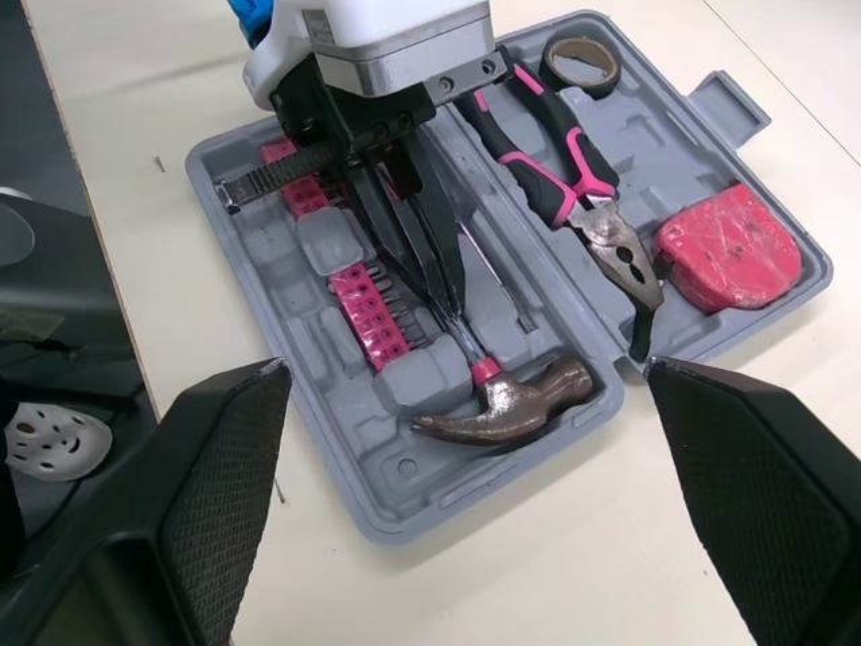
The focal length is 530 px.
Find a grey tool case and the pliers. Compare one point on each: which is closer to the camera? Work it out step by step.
Grey tool case: at (670, 144), depth ≈ 28.1 cm
Pliers: at (581, 202), depth ≈ 25.4 cm
Compare the depths: 25.4 < 28.1
Closer: pliers
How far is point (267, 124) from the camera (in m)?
0.24
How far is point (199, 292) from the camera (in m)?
0.24
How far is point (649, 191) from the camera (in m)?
0.26
